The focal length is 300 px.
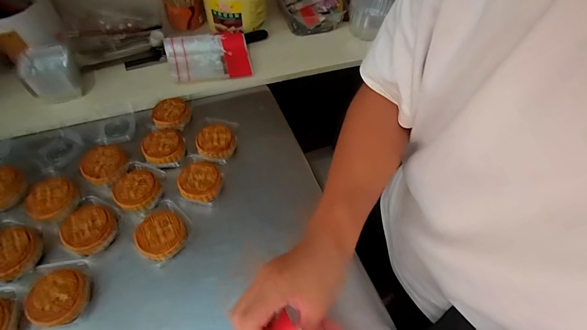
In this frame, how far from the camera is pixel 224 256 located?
0.44 metres

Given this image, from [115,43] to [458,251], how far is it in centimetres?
71.2

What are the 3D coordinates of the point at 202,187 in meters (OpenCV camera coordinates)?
(-0.145, 0.036, 0.485)

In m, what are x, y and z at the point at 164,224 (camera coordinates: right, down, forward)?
(-0.191, 0.088, 0.447)

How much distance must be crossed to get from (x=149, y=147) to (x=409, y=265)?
0.45 m

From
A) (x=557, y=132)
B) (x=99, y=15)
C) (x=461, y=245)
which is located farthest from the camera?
(x=99, y=15)

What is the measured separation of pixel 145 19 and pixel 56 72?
22.8 centimetres

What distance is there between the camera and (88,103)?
576mm

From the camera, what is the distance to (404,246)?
0.39 metres

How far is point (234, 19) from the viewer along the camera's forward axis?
2.253 ft

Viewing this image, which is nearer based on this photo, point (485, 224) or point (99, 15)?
point (485, 224)

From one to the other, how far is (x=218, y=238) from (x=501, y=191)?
365 millimetres

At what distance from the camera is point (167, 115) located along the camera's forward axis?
57.0 centimetres

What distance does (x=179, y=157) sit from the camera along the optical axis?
53.6cm

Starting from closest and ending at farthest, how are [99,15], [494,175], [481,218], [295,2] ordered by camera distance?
[494,175]
[481,218]
[99,15]
[295,2]

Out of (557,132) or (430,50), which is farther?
(430,50)

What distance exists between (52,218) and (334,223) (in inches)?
16.88

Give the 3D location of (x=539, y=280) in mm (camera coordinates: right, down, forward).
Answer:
(166, 78, 204)

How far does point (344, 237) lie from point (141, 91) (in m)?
0.52

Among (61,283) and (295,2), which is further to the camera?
(295,2)

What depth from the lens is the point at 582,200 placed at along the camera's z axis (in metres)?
0.17

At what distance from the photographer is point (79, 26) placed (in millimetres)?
620

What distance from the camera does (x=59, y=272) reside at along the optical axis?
0.40 m
